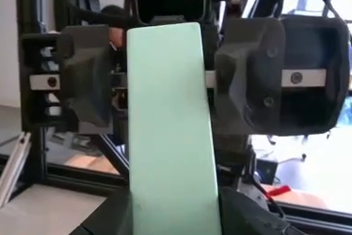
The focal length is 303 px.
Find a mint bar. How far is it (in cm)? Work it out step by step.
Pixel: (171, 140)
Endpoints: (129, 147), (212, 143)
Apparent span = √((212 - 129)² + (147 - 143)²) = 83 px
Physical span ≈ 2.9 cm
Distance = focal length · physical span / apparent span = 303 · 2.9 / 83 = 10.6 cm
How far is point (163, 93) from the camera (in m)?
0.112
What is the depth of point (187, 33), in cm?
11.8
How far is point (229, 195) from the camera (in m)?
0.098
